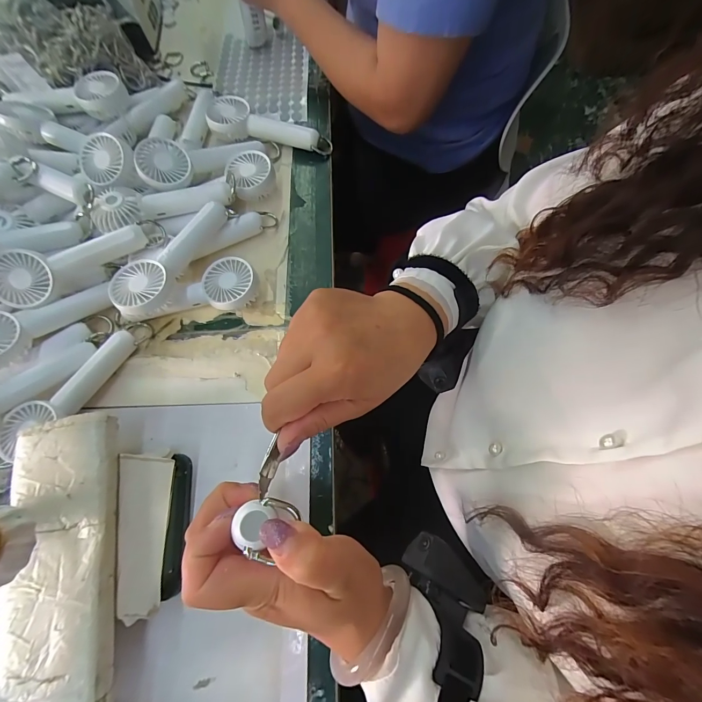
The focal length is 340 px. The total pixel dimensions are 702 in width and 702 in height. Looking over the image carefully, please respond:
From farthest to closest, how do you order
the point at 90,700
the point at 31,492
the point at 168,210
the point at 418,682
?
the point at 168,210, the point at 31,492, the point at 90,700, the point at 418,682

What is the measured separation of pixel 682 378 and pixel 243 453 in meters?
0.320

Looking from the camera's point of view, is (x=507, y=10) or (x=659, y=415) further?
(x=507, y=10)

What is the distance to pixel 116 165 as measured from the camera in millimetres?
364

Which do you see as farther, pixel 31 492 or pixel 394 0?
pixel 394 0

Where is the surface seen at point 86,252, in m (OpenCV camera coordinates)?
(-0.267, -0.099, 0.341)

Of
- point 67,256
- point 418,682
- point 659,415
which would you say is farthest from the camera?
point 67,256

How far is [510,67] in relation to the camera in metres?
0.457

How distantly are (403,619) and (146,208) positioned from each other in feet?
1.432

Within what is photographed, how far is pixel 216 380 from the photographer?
1.146 ft

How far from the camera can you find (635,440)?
164 millimetres

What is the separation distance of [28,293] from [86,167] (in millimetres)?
152

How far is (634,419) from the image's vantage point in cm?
16.8

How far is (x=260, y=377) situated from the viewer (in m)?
0.348

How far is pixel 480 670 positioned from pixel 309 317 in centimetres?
24.4

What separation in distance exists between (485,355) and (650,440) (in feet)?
0.340

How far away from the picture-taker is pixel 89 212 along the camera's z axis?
360 mm

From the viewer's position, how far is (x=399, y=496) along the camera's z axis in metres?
0.509

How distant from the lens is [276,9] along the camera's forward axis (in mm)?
430

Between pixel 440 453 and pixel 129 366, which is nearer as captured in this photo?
pixel 440 453

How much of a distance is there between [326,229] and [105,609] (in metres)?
0.401

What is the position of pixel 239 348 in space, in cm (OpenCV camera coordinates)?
(-11.9, -0.3, 36.0)

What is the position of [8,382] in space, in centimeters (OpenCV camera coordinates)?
(-32.5, 3.0, 32.1)
